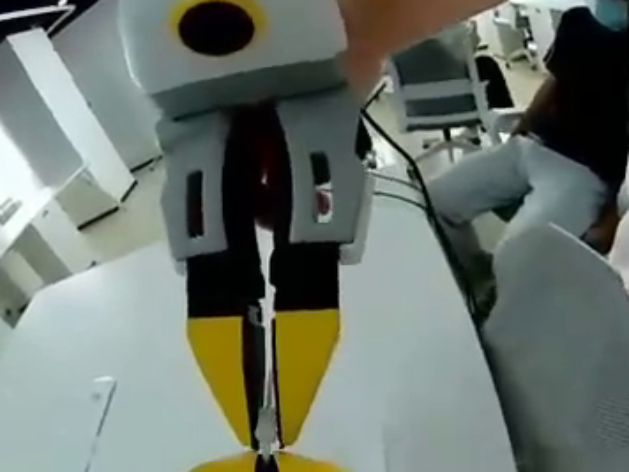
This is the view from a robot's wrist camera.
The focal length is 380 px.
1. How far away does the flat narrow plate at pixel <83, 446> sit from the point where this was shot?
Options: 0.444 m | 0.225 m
0.444 m
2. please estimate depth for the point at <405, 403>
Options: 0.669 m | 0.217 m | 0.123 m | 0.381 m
0.381 m
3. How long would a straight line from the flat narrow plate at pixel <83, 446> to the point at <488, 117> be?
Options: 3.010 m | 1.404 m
1.404 m
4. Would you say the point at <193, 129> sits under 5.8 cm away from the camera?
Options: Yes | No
No
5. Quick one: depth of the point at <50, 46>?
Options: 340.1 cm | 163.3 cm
340.1 cm
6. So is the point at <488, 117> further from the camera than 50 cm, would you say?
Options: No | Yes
Yes
